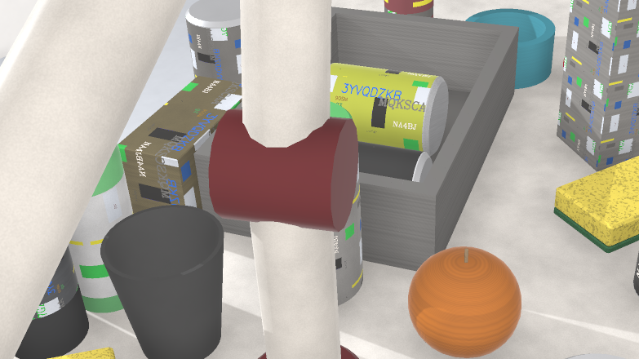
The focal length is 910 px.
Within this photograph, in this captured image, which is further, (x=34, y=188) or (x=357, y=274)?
(x=357, y=274)

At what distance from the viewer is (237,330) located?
2.181 ft

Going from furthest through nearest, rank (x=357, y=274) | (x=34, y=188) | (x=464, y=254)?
(x=357, y=274), (x=464, y=254), (x=34, y=188)

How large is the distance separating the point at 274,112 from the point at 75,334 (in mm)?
294

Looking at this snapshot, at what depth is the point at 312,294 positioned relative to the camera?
1.667 feet

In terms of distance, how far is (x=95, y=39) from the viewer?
0.300 metres

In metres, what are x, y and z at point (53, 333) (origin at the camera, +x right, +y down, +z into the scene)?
(-0.187, 0.108, 0.640)

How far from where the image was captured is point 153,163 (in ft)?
2.414

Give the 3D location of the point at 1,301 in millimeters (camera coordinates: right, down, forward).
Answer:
(-95, 36, 271)

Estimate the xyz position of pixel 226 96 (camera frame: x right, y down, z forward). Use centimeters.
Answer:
(-8.2, -7.3, 80.4)

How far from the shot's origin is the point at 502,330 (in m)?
0.594

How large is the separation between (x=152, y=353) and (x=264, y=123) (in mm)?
249

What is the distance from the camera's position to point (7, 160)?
0.280 m

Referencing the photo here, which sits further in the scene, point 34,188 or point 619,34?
point 619,34

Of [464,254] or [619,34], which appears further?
[619,34]

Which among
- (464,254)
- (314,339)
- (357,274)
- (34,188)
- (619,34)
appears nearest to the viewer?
(34,188)

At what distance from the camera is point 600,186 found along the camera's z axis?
2.436 feet

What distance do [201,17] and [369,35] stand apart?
0.181 m

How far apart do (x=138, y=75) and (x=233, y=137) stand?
0.154 m

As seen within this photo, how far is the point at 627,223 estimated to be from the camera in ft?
2.308

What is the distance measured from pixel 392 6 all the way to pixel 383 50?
0.076 m

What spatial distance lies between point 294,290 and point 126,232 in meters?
0.180

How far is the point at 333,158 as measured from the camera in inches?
17.69
